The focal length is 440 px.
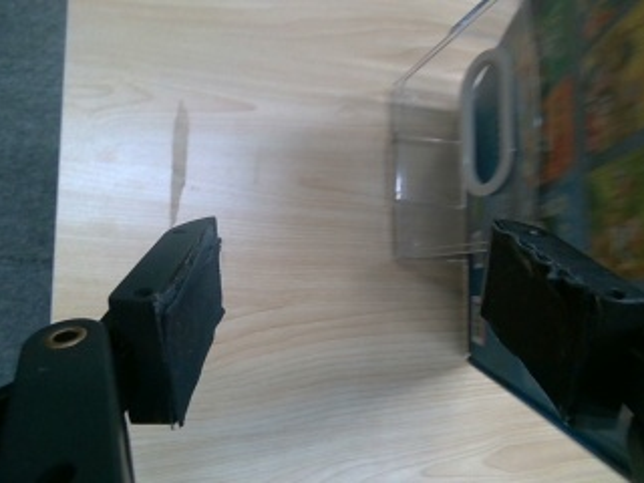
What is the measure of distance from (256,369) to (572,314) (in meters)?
0.257

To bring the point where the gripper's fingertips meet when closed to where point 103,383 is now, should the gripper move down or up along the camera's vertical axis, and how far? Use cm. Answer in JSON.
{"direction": "down", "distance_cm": 1.7}

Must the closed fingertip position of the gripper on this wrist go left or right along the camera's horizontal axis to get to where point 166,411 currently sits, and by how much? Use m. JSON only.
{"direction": "left", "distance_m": 0.035}

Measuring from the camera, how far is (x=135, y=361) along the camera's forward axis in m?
0.073

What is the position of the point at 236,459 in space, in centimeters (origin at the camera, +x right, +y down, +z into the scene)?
(-5.9, 15.0, 29.8)

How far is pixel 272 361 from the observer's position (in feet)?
1.019

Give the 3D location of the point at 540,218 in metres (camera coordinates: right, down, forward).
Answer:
(0.103, -0.011, 0.208)

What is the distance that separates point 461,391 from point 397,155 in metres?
0.199

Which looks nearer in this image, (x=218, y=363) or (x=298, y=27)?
(x=218, y=363)

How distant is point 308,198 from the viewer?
0.329m

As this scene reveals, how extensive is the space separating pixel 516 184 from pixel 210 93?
21.4 cm

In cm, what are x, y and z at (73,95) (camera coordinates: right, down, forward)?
(-16.4, -9.6, 28.2)

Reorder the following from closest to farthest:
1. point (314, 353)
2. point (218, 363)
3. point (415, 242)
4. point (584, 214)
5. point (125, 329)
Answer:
point (125, 329) < point (584, 214) < point (218, 363) < point (314, 353) < point (415, 242)

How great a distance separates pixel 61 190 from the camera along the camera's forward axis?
0.275 metres

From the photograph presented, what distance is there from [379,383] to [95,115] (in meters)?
0.279

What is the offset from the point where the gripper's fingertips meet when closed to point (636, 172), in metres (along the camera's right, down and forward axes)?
(0.096, -0.025, 0.033)

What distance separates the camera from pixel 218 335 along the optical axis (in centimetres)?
30.0

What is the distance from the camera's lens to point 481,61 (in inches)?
10.00

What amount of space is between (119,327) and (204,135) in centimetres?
25.7

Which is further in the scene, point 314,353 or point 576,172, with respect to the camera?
point 314,353

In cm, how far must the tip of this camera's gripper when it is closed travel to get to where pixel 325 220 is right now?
22.1

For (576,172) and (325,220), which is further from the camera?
(325,220)

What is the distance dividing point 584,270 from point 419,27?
349 mm

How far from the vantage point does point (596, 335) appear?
74 mm

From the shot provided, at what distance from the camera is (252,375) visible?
1.002 ft

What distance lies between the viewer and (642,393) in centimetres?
7.2

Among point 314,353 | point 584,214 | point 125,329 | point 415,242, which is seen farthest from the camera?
point 415,242
